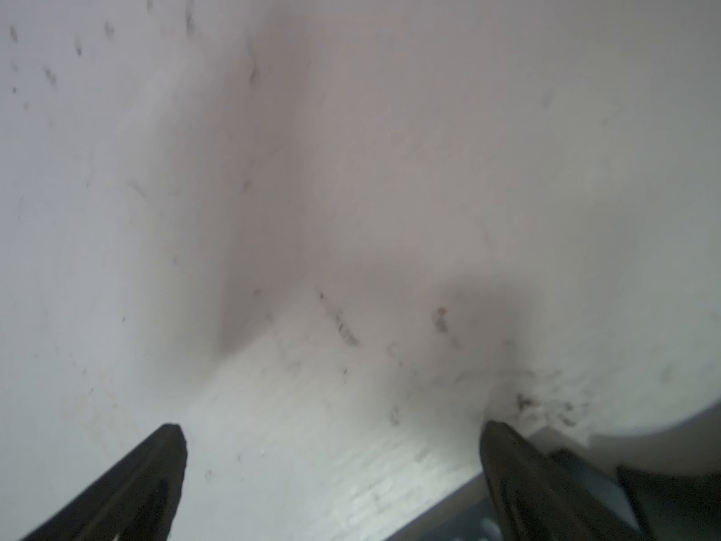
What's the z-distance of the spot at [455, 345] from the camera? ~0.096 m
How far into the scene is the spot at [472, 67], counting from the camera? ~0.088 m
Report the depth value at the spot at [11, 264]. ~0.116 m
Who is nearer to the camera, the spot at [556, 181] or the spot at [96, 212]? the spot at [556, 181]
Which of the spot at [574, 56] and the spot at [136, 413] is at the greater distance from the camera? the spot at [136, 413]
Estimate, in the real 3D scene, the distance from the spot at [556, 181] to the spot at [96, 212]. ~0.158 m
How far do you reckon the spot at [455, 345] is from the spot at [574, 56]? ~0.079 m
